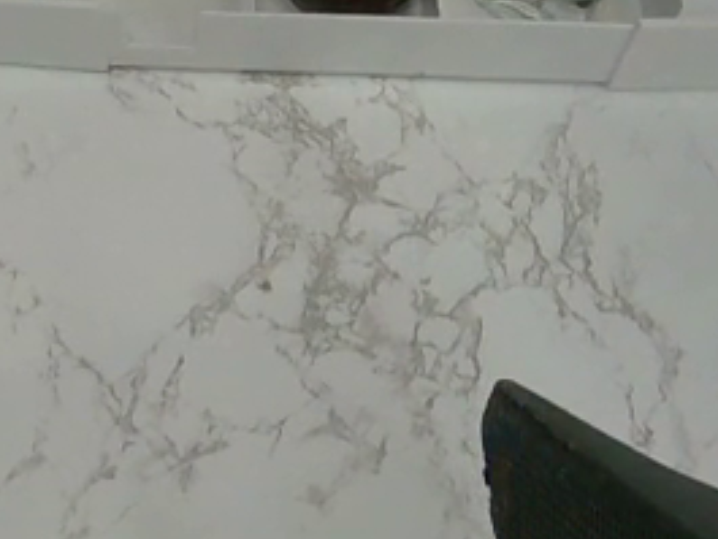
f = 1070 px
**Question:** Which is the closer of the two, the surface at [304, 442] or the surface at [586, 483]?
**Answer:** The surface at [586, 483]

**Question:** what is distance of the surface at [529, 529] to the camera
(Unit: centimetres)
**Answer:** Approx. 13.3 cm

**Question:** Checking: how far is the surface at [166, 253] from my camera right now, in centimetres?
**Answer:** Approx. 43.2 cm

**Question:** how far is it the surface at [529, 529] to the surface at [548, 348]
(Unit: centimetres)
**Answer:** Approx. 30.6 cm

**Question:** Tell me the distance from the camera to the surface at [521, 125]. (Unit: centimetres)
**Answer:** Approx. 48.6 cm

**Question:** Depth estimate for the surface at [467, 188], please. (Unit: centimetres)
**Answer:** Approx. 46.6 cm

